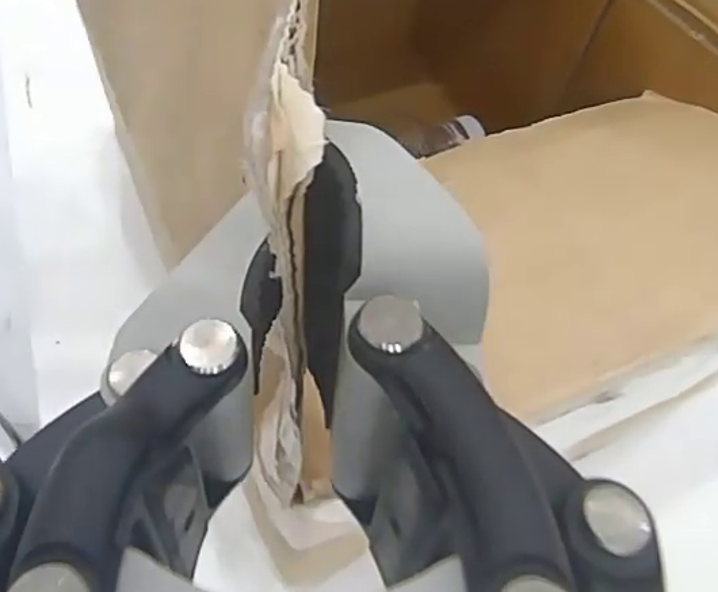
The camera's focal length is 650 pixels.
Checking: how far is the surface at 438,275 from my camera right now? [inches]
Approximately 3.8 inches.

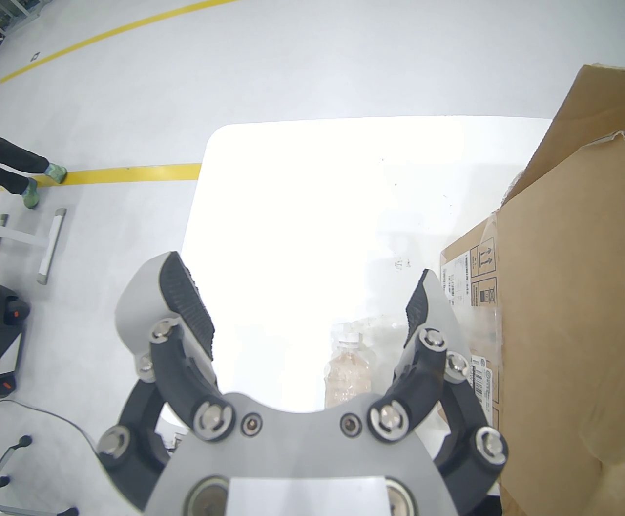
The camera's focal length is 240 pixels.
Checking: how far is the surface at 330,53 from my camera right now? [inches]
Approximately 51.4 inches.

